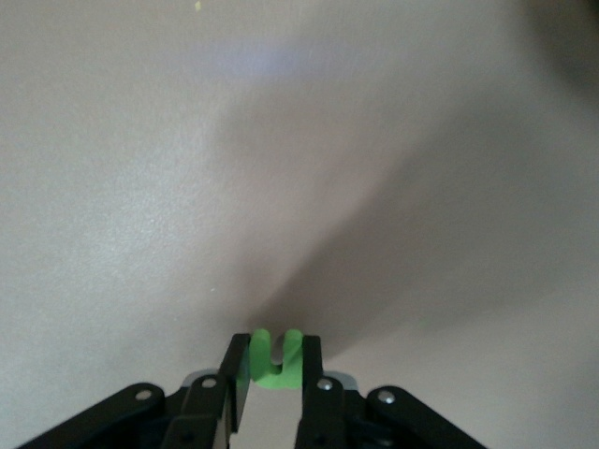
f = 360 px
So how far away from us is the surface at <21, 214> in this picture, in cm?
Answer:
Somewhere near 15.4 centimeters.
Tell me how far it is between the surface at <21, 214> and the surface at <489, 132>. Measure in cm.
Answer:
Looks like 20.1 centimeters.
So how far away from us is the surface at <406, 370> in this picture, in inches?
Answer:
Its depth is about 6.8 inches.
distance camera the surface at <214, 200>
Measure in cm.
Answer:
Roughly 15.4 centimeters.
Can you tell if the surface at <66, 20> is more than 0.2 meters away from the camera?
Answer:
nope
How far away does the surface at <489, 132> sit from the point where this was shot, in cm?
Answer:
Its depth is about 14.9 centimeters.
